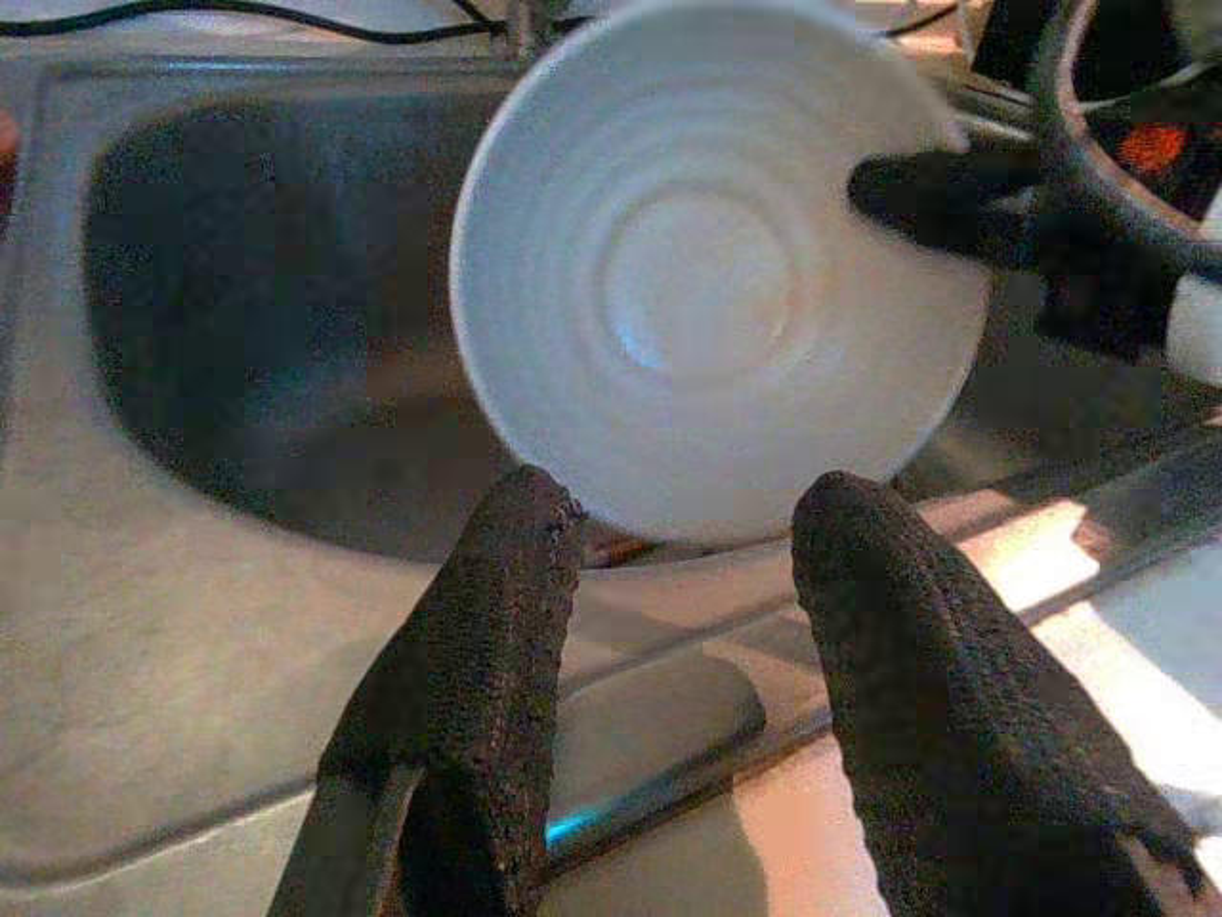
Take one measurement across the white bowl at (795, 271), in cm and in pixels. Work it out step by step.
True size ≈ 15.9 cm
Endpoints: (451, 271), (984, 271)
Size in the image = 984 − 451 = 533 px
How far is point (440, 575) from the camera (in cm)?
7.9
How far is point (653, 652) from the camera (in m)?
0.119
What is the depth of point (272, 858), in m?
0.089
